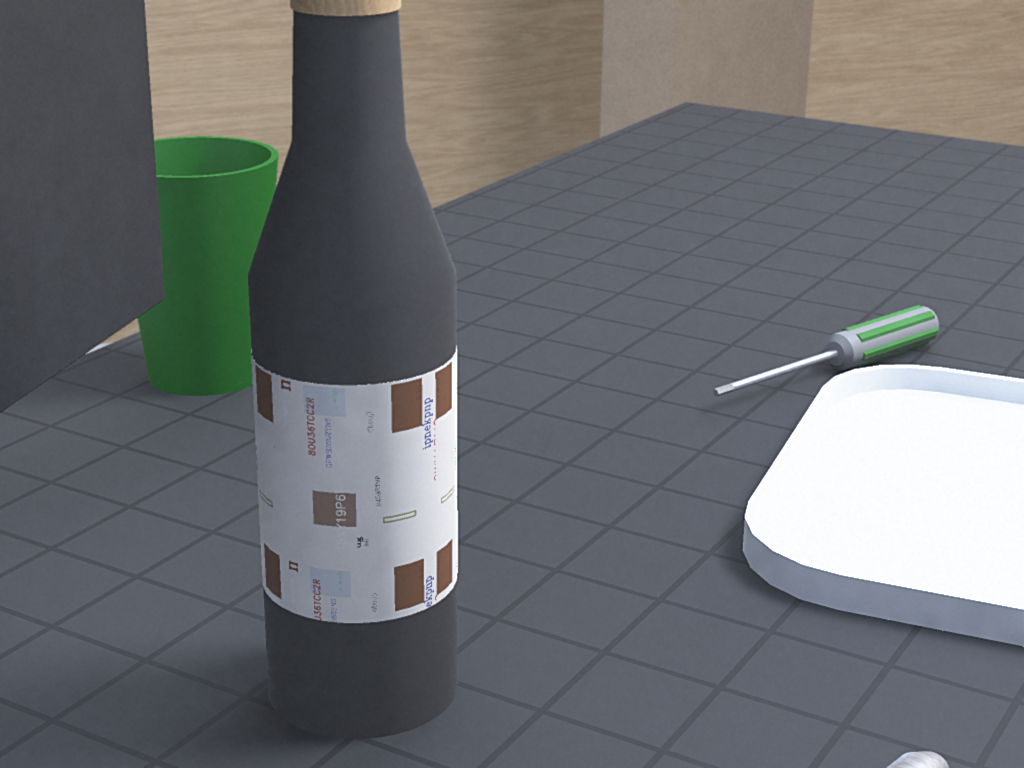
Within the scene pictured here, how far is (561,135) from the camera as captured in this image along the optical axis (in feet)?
10.978

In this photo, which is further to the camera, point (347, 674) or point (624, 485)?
point (624, 485)

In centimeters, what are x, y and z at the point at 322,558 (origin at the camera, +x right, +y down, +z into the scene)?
(-5.5, 5.1, 49.2)

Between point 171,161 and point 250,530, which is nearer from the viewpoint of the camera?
point 250,530

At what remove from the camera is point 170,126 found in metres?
2.970

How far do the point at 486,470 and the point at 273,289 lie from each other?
240 mm

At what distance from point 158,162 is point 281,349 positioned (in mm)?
335

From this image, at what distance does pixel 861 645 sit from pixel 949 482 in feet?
0.448

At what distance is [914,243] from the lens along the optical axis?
99.9 centimetres

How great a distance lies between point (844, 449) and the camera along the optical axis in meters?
0.711

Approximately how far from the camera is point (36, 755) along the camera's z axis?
1.654ft

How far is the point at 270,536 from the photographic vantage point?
0.503 meters

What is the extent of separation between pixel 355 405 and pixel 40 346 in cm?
10.4

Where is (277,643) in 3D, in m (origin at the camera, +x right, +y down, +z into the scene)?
(-0.071, 0.079, 0.515)

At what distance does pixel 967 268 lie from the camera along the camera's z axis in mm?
955

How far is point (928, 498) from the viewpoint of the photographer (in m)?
0.668

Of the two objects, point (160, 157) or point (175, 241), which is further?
point (160, 157)

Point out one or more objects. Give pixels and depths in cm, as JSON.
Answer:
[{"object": "cup", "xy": [206, 261], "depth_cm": 73.7}]
